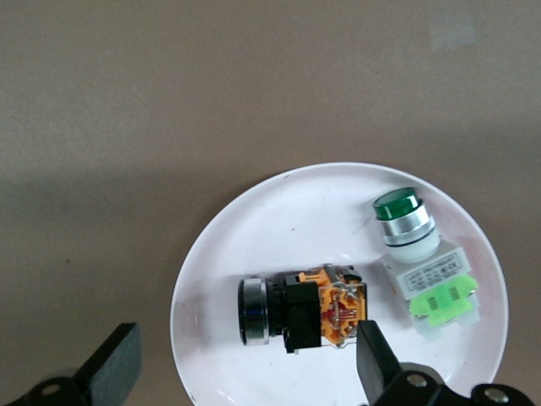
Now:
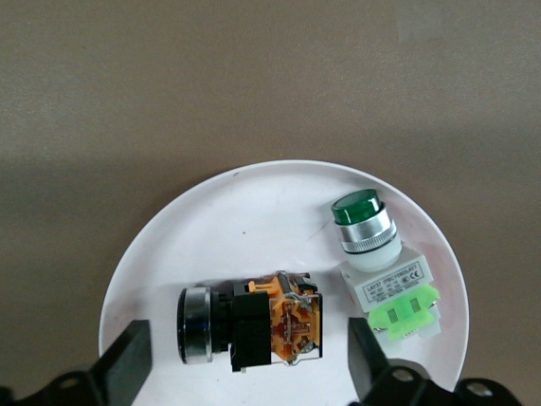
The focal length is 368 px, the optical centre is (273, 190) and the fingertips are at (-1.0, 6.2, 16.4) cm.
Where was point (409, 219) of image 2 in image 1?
[447, 214]
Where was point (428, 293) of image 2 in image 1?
[467, 283]
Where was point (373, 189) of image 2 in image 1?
[412, 187]
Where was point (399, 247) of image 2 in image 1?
[437, 240]
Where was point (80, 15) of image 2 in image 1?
[148, 44]
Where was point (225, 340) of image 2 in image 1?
[279, 324]
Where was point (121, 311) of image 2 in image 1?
[188, 299]
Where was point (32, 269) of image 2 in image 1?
[112, 263]
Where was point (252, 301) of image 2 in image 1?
[303, 290]
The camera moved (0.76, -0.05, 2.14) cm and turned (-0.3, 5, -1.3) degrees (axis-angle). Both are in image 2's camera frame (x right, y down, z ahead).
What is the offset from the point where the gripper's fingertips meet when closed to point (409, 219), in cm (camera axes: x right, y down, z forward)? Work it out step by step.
Same point in image 1: (447, 214)
Lens distortion: small
With the camera's turn undone = (447, 214) rotated by (0.3, -5, 1.3) degrees = (409, 215)
Disparity in y = 215 - 219 = -4 px, too small to triangulate
Estimated depth ≈ 18.3 cm
Right of the camera = (x - centre x) × depth / focal length = (409 - 273) × 18.3 / 368 = 6.8 cm
Down from the camera = (y - centre y) × depth / focal length = (219 - 190) × 18.3 / 368 = 1.4 cm
Offset = (right, down, depth) - fingertips = (6.8, 1.4, 18.3) - (-1.0, 6.2, 16.4) = (7.8, -4.8, 1.9) cm
Between the fingers? no
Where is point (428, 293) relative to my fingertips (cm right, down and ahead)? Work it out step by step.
Same point in image 1: (467, 283)
Lens distortion: small
With the camera's turn undone = (467, 283) rotated by (0.3, -5, 1.3) degrees = (425, 281)
Disparity in y = 281 - 293 = -12 px
Pixels from centre = 281 - 190 = 91 px
Depth = (focal length × move down - pixels from centre × move ahead) / disparity = (368 × (-0.05) - 91 × 2.14) / (-12) = (-18.4 - 194.74) / (-12) = -213.14 / (-12) = 17.8 cm
Right of the camera = (x - centre x) × depth / focal length = (428 - 273) × 17.8 / 368 = 7.5 cm
Down from the camera = (y - centre y) × depth / focal length = (293 - 190) × 17.8 / 368 = 5.0 cm
Offset = (right, down, depth) - fingertips = (7.5, 5.0, 17.8) - (-1.0, 6.2, 16.4) = (8.5, -1.2, 1.4) cm
Between the fingers? no
